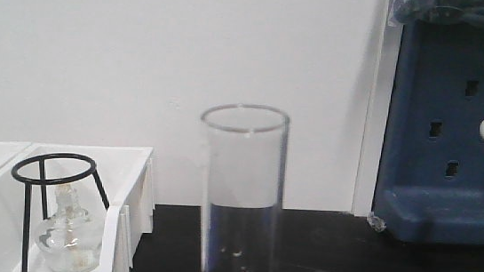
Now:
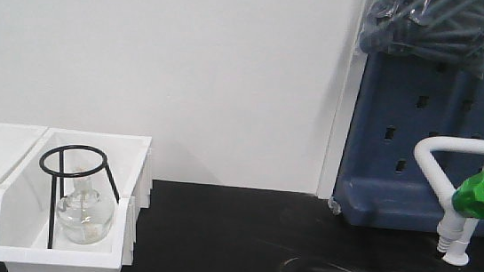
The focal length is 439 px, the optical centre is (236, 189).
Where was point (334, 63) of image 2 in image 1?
[362, 51]
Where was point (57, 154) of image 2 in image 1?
[36, 163]
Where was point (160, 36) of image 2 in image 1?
[159, 32]
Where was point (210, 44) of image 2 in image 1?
[217, 39]
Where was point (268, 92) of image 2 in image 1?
[287, 91]
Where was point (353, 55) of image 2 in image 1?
[384, 39]
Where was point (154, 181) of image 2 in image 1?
[157, 205]
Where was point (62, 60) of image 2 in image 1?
[50, 69]
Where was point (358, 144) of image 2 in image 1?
[398, 145]
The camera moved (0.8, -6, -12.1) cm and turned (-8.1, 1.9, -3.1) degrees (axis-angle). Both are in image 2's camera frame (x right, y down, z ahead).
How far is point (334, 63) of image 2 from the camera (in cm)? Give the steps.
In image 1: (362, 51)
Lens distortion: small
Corrected for the turn = (362, 51) rotated by (8.1, -1.9, 3.1) degrees = (362, -12)
Parallax in y = -12 - 63 = -75 px
Pixels from centre = -12 - 189 = -201 px
Depth = (focal length · move down - pixels from centre · move ahead) / parallax = (439 · (-6) - (-201) · (-12.1)) / (-75) = (-2634 - 2432.1) / (-75) = -5066.1 / (-75) = 67.5 cm
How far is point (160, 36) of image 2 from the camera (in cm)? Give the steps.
In image 1: (159, 32)
Lens distortion: small
Corrected for the turn = (159, 32) rotated by (8.1, -1.9, 3.1) degrees = (149, -48)
Parallax in y = -48 - 36 = -84 px
Pixels from centre = -48 - 189 = -237 px
Depth = (focal length · move down - pixels from centre · move ahead) / parallax = (439 · (-6) - (-237) · (-12.1)) / (-84) = (-2634 - 2867.7) / (-84) = -5501.7 / (-84) = 65.5 cm
